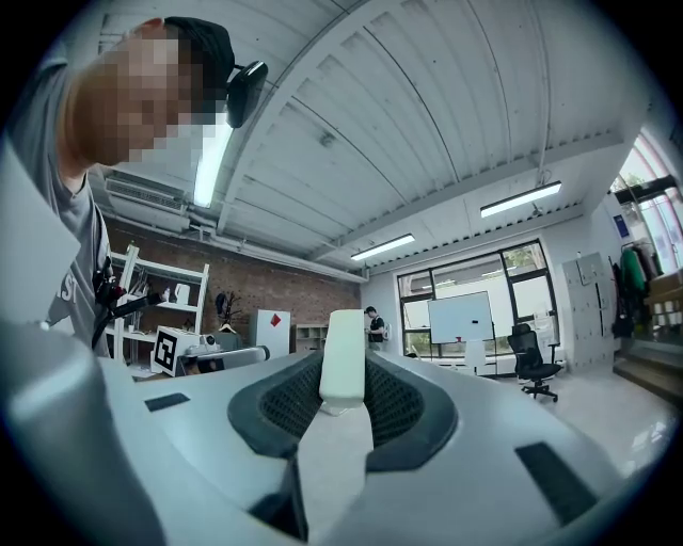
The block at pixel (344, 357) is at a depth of 0.3ft.
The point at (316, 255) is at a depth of 11.5ft.
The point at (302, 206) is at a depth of 7.2ft.
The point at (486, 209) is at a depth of 5.1ft.
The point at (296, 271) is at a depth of 11.5ft.
